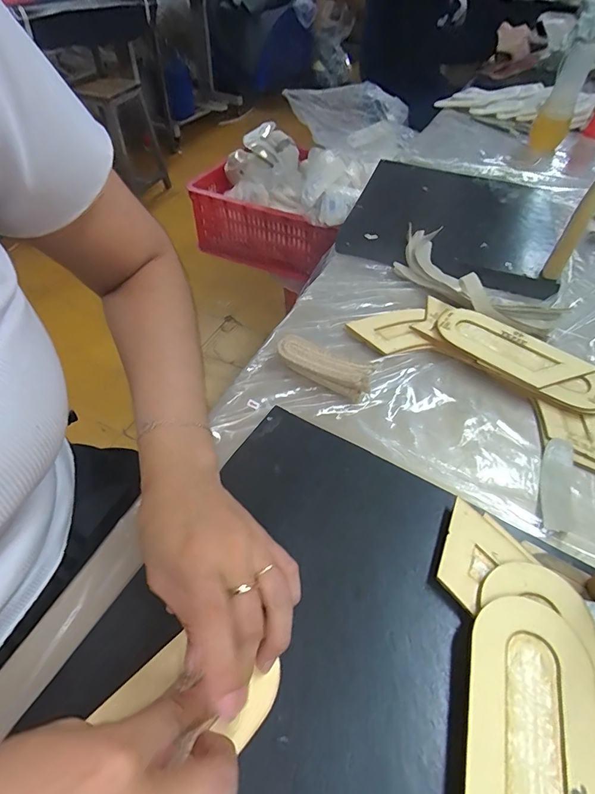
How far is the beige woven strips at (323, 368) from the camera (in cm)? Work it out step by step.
Edge pixels: (277, 349), (369, 388)
Actual span ≈ 10.2 cm
Span in pixels = √((369 − 277)² + (388 − 349)²) = 100 px
Focal length ≈ 420 px
Depth = focal length × actual span / span in pixels = 420 × 10.2 / 100 = 42.8 cm
